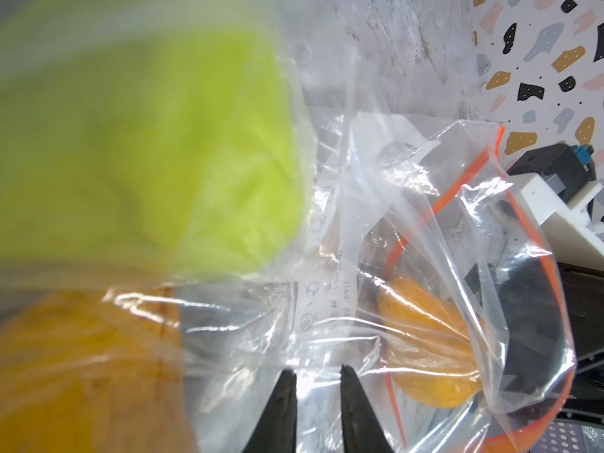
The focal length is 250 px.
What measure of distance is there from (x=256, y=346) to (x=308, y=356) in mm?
35

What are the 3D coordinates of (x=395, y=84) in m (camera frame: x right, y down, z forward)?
(0.088, -0.123, 0.235)

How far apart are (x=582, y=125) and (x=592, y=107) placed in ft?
0.091

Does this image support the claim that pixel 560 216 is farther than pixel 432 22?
No

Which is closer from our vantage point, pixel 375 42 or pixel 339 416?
pixel 339 416

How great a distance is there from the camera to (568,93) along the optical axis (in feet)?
1.436

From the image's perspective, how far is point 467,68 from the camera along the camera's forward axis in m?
0.418

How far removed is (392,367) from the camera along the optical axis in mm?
178

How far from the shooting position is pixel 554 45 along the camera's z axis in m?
0.436

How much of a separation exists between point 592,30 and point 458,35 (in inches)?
9.29

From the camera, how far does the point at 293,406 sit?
0.080 meters

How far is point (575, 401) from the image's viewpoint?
0.137m

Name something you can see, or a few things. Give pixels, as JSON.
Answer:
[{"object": "pear", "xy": [428, 353]}]

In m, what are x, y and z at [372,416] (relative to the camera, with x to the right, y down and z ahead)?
(0.020, 0.049, 0.067)

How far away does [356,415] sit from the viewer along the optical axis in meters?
0.067

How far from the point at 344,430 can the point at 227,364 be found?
2.45 inches

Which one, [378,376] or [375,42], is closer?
[378,376]

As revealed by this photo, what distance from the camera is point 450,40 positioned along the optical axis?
36.4 centimetres
